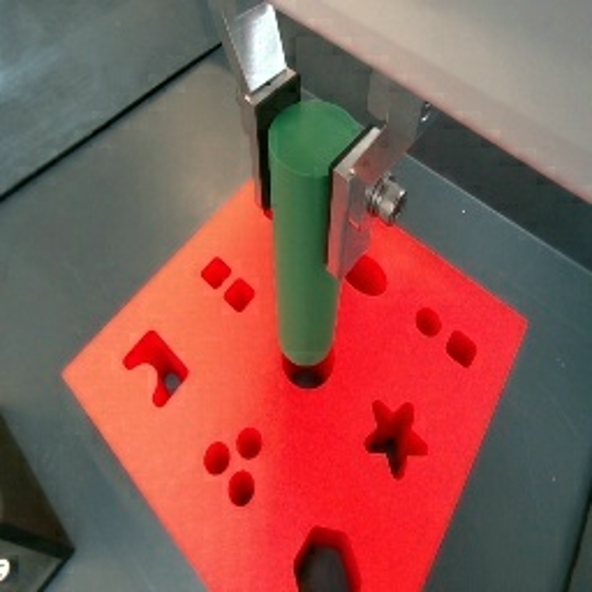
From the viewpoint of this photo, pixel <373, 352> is 0.242 m away.
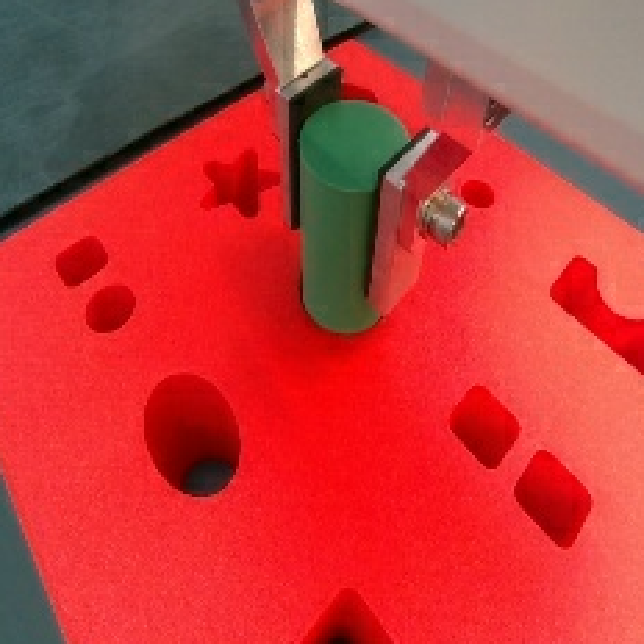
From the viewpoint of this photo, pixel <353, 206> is 0.120 m away.
